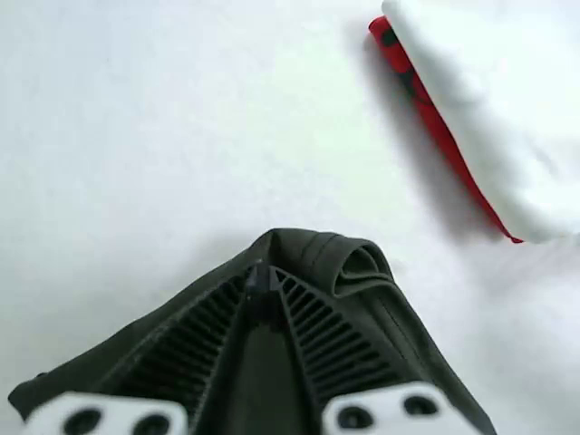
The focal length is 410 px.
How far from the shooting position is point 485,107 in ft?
0.625

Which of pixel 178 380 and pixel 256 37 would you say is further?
pixel 256 37

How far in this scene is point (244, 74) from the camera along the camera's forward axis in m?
0.236

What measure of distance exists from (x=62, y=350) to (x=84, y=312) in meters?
0.021

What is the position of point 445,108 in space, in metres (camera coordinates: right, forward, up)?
(0.077, 0.202, 0.054)

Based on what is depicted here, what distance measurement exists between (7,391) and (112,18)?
0.213m

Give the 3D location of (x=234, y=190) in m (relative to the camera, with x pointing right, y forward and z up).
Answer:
(-0.030, 0.224, 0.015)

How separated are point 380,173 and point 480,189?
0.051m

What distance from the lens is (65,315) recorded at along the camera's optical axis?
0.699 ft

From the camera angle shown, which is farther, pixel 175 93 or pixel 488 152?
pixel 175 93

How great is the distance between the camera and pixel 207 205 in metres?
0.222

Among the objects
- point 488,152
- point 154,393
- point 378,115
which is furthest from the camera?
point 378,115

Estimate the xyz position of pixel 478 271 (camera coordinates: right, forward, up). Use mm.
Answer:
(99, 217, -28)

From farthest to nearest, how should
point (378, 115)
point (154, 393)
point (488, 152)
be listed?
point (378, 115) > point (488, 152) > point (154, 393)

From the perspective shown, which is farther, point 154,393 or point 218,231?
point 218,231

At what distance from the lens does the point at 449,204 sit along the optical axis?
0.223m

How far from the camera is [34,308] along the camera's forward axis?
8.43 inches

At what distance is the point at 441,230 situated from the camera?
0.723 ft

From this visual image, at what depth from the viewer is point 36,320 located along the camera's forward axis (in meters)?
0.213

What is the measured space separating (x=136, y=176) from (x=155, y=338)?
15.4 cm

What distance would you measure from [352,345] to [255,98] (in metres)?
0.175

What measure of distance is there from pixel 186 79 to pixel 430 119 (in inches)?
5.48

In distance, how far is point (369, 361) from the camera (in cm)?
8.8
